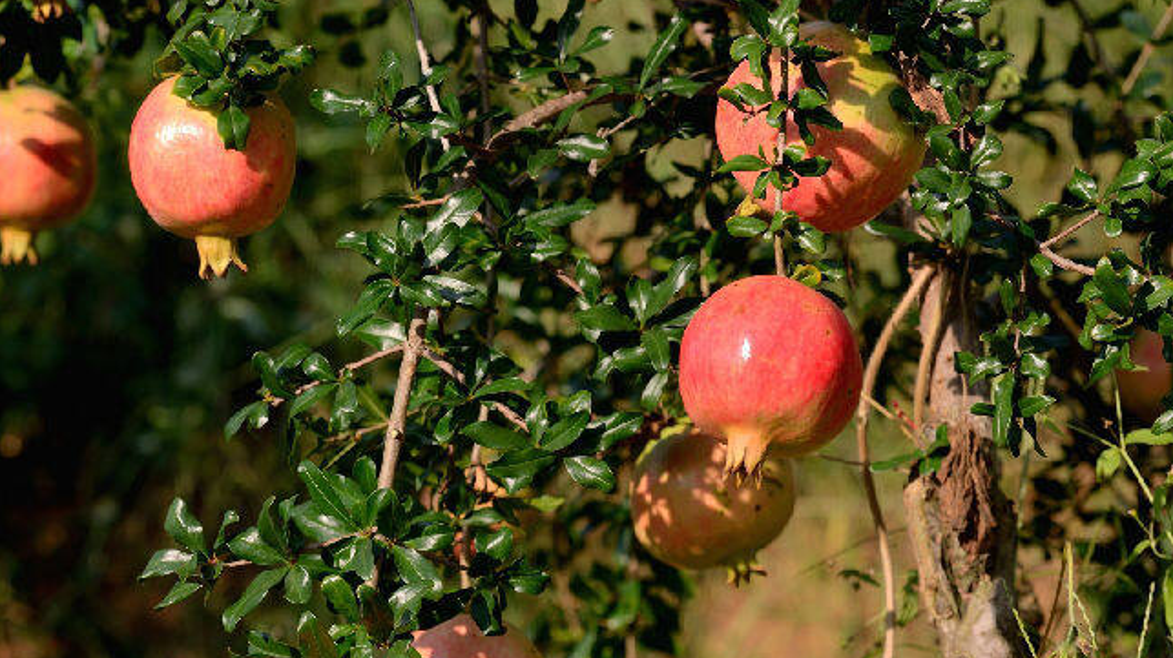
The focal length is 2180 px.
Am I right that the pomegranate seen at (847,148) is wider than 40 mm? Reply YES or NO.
YES
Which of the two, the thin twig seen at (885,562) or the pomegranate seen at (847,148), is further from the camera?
the thin twig
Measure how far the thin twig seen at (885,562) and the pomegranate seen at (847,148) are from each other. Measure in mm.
about 261 mm
